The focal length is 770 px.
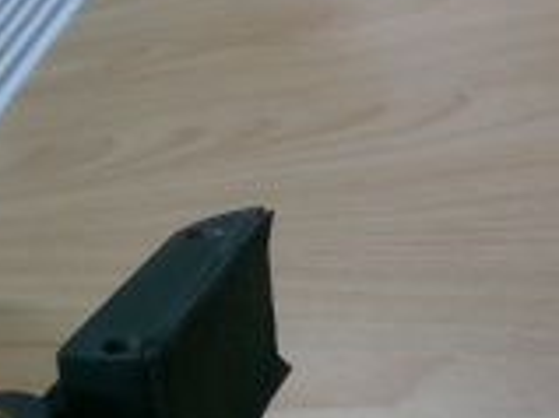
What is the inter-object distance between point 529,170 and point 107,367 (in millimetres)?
170

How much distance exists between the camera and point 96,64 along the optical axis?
1.358 feet

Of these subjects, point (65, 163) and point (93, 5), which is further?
point (93, 5)

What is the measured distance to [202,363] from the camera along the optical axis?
0.080 metres

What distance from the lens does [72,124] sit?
385 mm

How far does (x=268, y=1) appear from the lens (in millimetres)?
363

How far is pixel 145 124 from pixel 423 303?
18.1 cm

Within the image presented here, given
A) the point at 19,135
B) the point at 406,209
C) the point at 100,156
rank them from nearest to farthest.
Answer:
the point at 406,209
the point at 100,156
the point at 19,135

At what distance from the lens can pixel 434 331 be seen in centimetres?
20.1

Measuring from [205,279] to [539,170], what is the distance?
155mm

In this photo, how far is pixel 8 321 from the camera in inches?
12.22

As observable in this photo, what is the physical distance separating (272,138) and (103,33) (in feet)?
0.583

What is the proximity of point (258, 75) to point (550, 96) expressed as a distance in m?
0.136

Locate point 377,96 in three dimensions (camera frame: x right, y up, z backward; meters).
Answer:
(0.036, 0.041, -0.276)

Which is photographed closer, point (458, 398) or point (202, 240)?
point (202, 240)

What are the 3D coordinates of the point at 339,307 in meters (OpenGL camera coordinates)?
(0.018, -0.029, -0.225)

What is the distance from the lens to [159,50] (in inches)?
15.27

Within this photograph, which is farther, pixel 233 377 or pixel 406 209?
pixel 406 209

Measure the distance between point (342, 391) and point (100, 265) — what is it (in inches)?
5.06

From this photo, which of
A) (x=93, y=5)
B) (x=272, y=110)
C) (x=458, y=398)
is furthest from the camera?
(x=93, y=5)

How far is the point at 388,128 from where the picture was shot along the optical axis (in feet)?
0.861

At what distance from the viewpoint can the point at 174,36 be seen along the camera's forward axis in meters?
0.390

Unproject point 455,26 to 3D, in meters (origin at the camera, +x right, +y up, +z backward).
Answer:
(0.065, 0.068, -0.277)
